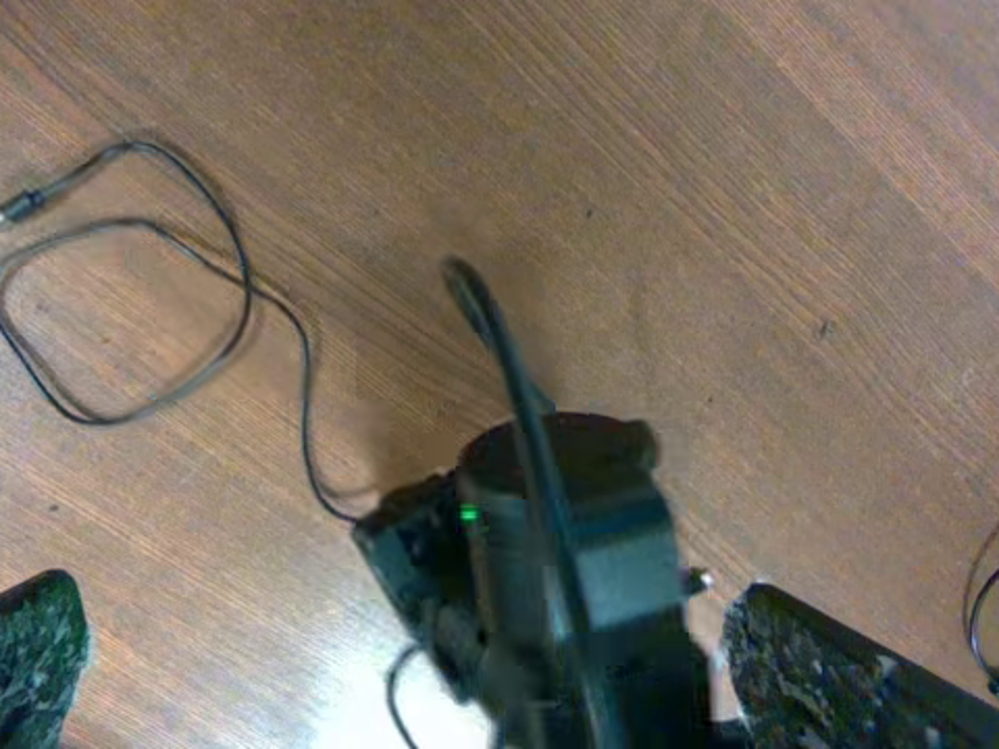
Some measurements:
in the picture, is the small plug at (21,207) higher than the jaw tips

Yes.

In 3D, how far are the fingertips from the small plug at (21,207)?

That's about 351 mm.

